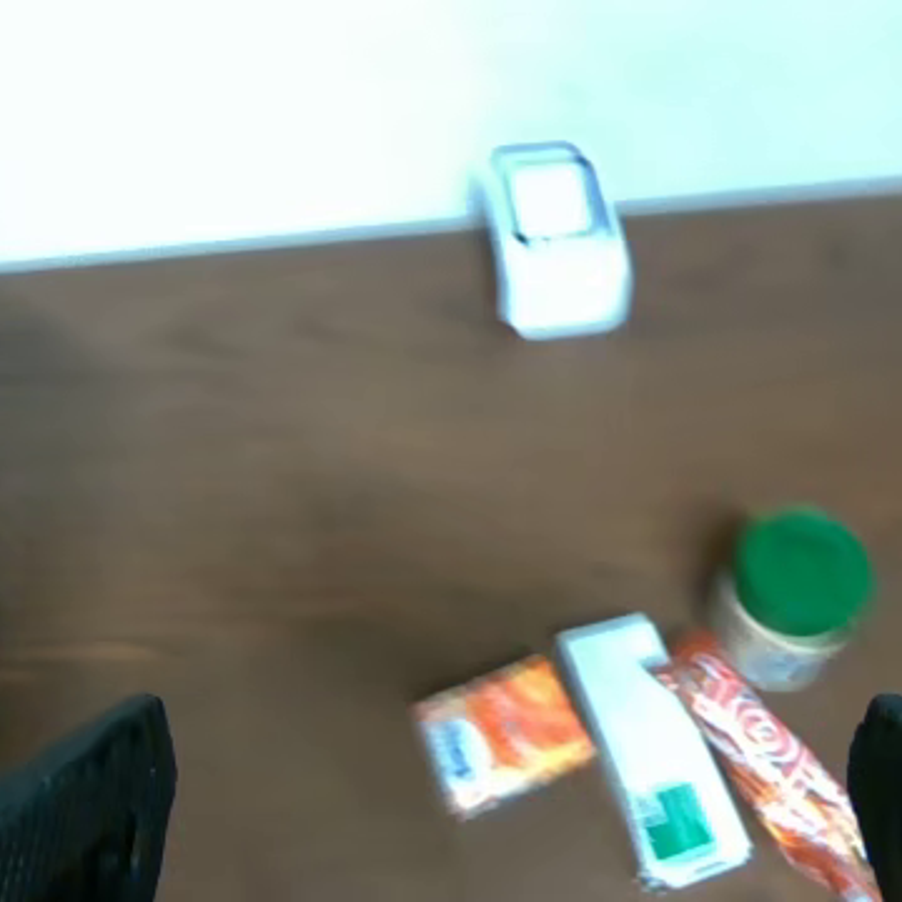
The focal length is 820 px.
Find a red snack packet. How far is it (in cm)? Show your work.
Pixel: (798, 800)
Edge pixels: (744, 795), (807, 750)
Size in the image = sqrt((807 - 744)**2 + (795 - 750)**2) = 77 px
Physical size ~ 3.9 cm
Distance from the camera = focal length * physical size / size in the image = 820 * 3.9 / 77 = 41.5 cm
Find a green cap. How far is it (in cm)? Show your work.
Pixel: (803, 575)
Edge pixels: (738, 589), (864, 558)
Size in the image = sqrt((864 - 738)**2 + (589 - 558)**2) = 130 px
Physical size ~ 6.7 cm
Distance from the camera = focal length * physical size / size in the image = 820 * 6.7 / 130 = 42.3 cm
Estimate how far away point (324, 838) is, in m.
0.392
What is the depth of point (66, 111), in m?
0.556
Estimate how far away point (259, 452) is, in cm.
53.1
